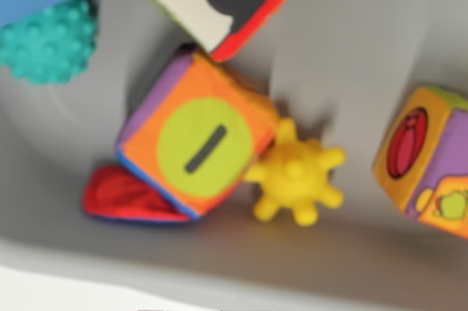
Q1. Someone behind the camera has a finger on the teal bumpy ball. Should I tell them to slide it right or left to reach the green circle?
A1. right

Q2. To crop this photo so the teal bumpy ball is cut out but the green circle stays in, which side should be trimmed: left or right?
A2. left

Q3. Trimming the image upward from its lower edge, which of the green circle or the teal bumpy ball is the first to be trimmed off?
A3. the green circle

